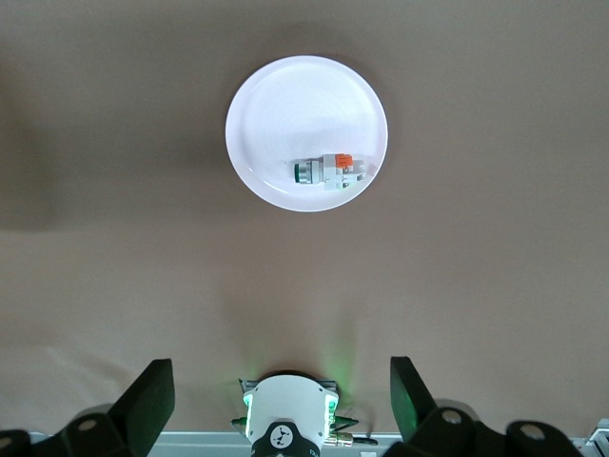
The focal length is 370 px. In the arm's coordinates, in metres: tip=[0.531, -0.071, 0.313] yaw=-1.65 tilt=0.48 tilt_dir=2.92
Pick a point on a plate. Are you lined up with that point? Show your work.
Plate: at (305, 107)
Going straight down, the gripper lands at: (313, 128)
Error right in the image ≈ -0.009 m
Error up in the image ≈ 0.024 m
Image right, in the arm's axes = (cos(yaw), sin(yaw)) = (cos(-1.65), sin(-1.65)) = (-0.079, -0.997)
Image up, in the arm's axes = (-sin(yaw), cos(yaw)) = (0.997, -0.079)
Move = error right * image right + error up * image up = -0.009 * (-0.079, -0.997) + 0.024 * (0.997, -0.079) = (0.025, 0.007) m
Target = tip + move = (0.531, -0.071) + (0.025, 0.007) = (0.556, -0.064) m
Length of the move = sqrt(0.025^2 + 0.007^2) = 0.026 m
Lined up (within 0.02 m)? 0.026 >= 0.02, so no
